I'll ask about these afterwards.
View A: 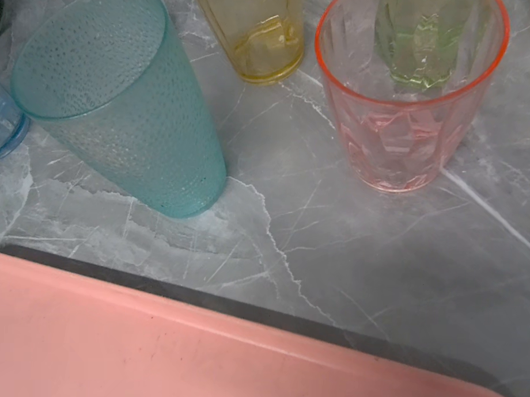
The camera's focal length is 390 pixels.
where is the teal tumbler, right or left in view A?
left
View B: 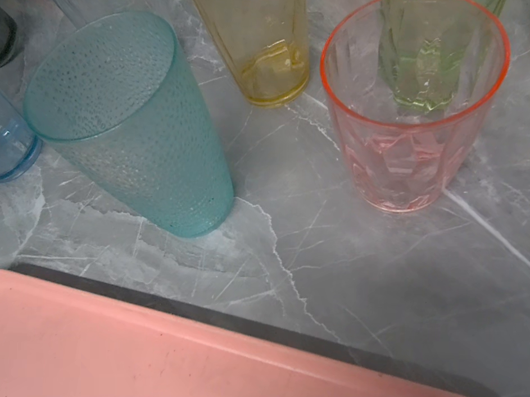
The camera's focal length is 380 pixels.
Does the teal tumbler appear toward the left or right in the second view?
left
